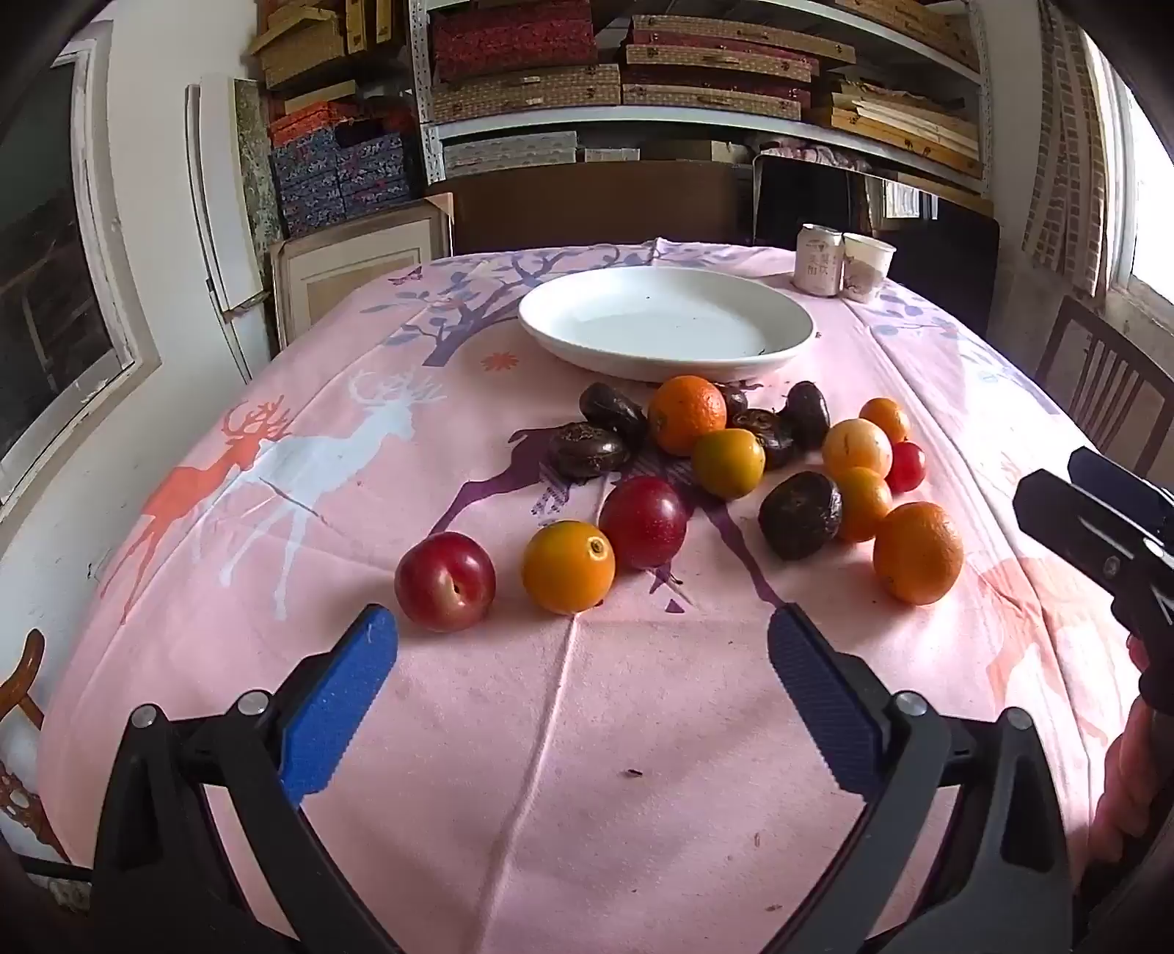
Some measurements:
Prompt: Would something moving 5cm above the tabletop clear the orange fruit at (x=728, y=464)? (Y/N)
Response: Y

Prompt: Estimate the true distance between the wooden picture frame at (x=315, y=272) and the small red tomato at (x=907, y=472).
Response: around 151.2cm

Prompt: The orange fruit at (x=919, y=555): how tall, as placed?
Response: around 4.1cm

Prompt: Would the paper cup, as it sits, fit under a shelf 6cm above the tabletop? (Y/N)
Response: N

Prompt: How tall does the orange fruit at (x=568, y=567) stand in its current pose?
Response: around 3.2cm

